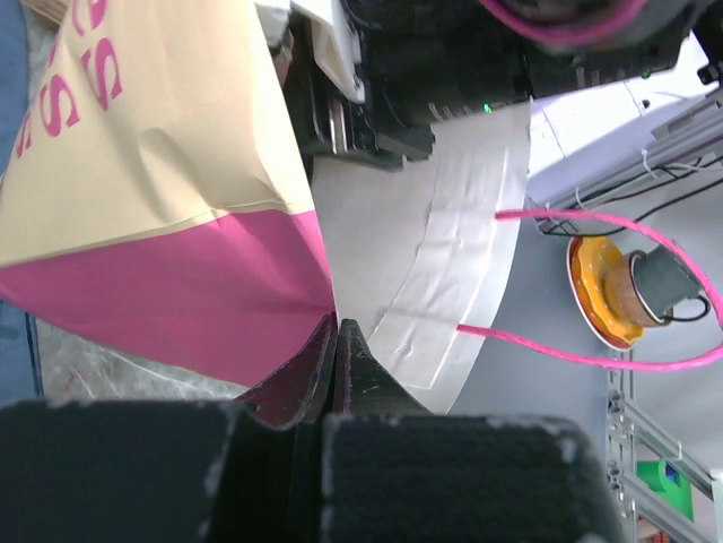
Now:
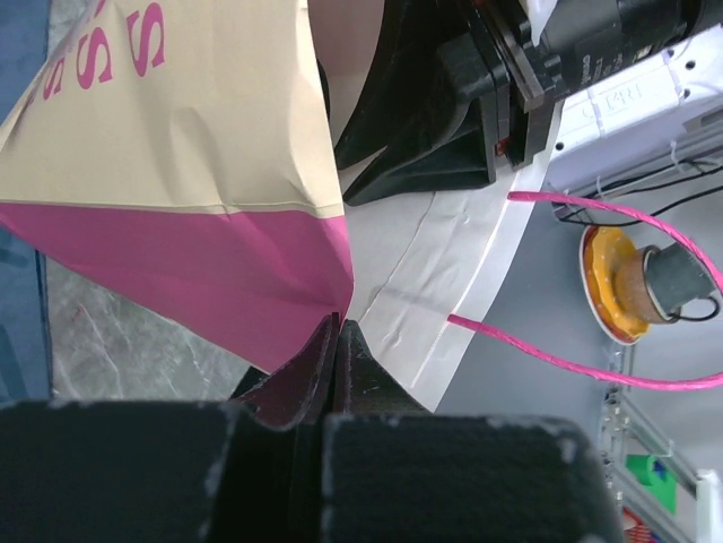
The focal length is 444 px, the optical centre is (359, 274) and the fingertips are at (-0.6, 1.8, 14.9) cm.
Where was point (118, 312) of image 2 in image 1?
[111, 374]
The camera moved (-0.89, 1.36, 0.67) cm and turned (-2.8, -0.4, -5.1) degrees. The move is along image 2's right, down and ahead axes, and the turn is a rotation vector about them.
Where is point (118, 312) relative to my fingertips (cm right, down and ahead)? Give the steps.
Match in image 1: (111, 374)
Lens distortion: small
Corrected for the turn = (111, 374) rotated by (2.8, 0.4, 5.1) degrees = (110, 329)
Disparity in y = 329 - 312 = 17 px
Pixels from centre = 329 - 274 = 55 px
Depth = (focal length * move down - pixels from centre * move ahead) / disparity = (444 * 1.36 - 55 * 0.67) / 17 = (603.84 - 36.85) / 17 = 566.99 / 17 = 33.4 cm
Right of the camera ~ -18.4 cm
Down from the camera ~ 2.9 cm
From the fingertips = (right, down, depth) - fingertips = (-18.4, 2.9, 33.4) - (-0.6, 1.8, 14.9) = (-17.8, 1.1, 18.5) cm
Would the fingertips close on that exact spot? no
